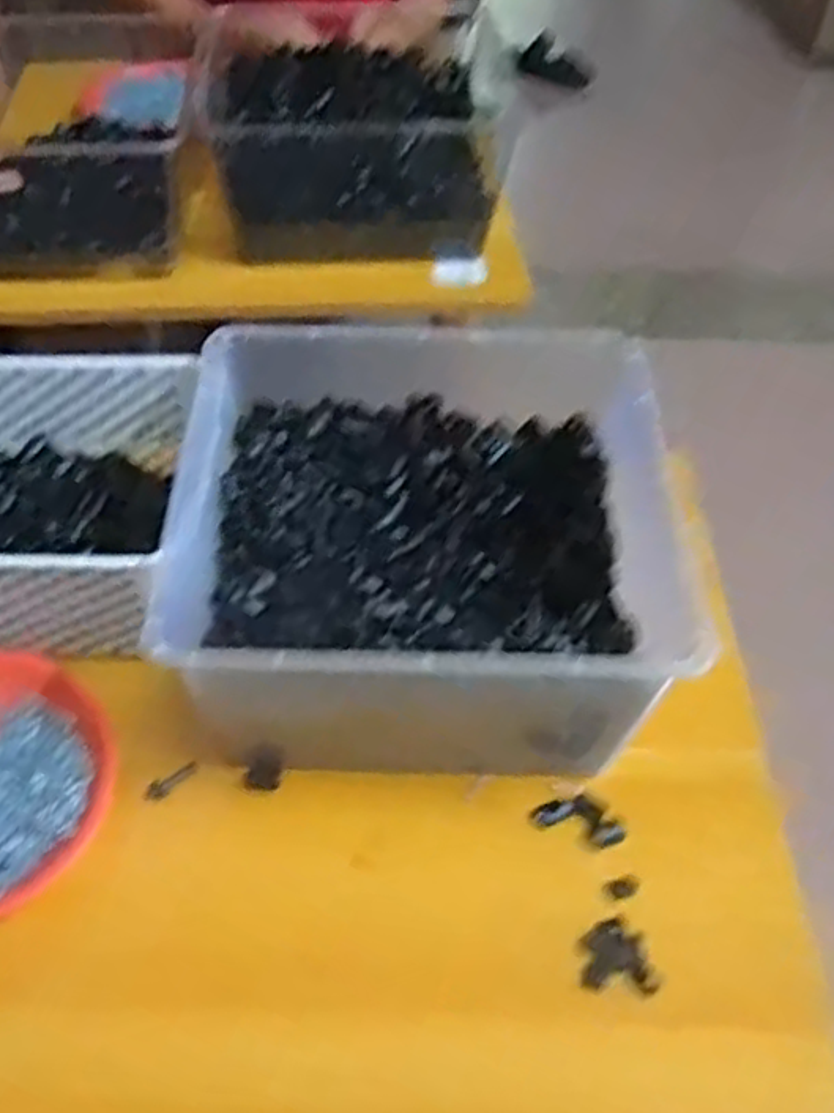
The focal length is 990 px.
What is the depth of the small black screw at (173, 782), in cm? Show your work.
Opposite edges: (145, 798), (198, 763)
Real size ≈ 4.0 cm
Apparent size = sqrt((198 - 145)^2 + (798 - 763)^2) = 64 px
Distance from the camera = focal length * real size / apparent size = 990 * 4.0 / 64 = 61.9 cm
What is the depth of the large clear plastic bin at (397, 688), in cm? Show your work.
Opposite edges: (142, 637), (717, 637)
Real size ≈ 38.3 cm
Apparent size = 717 - 142 = 575 px
Distance from the camera = focal length * real size / apparent size = 990 * 38.3 / 575 = 65.9 cm
